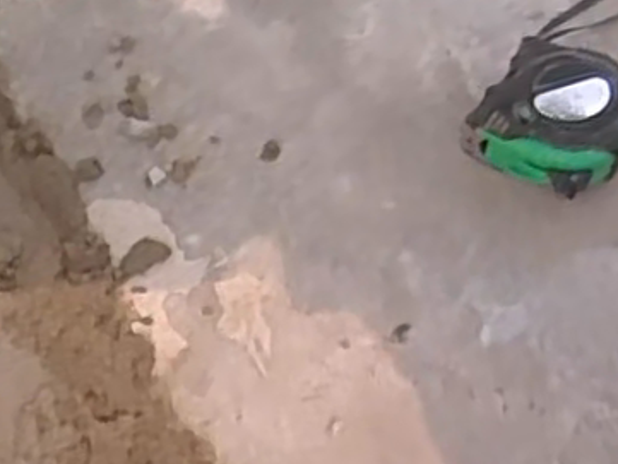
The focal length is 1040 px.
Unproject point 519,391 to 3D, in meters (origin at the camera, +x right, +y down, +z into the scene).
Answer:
(0.107, 0.081, 0.545)

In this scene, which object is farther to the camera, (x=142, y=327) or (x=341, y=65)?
(x=341, y=65)

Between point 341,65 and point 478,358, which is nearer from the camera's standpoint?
point 478,358

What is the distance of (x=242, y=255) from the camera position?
0.570 metres

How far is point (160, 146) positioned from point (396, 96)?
0.140m

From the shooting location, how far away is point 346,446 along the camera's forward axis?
537mm

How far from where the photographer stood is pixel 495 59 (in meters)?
0.616

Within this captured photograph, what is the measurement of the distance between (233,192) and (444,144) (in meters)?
0.122

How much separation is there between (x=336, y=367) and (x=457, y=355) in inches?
2.49

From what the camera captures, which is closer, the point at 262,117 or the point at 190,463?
the point at 190,463

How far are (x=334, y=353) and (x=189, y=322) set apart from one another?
79 millimetres

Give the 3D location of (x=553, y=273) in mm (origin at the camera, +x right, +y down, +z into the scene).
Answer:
(130, 22, 568)

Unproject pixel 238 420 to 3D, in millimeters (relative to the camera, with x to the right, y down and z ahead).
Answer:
(-36, 96, 538)

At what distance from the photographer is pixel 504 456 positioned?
1.760 ft

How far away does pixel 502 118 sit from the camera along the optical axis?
0.555 metres

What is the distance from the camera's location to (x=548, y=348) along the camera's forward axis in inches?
21.73

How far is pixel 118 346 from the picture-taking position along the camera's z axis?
1.771 ft

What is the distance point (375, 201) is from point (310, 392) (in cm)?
11.3

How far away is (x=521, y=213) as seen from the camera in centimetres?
58.2

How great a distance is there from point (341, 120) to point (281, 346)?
0.452ft

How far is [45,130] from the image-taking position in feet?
1.947
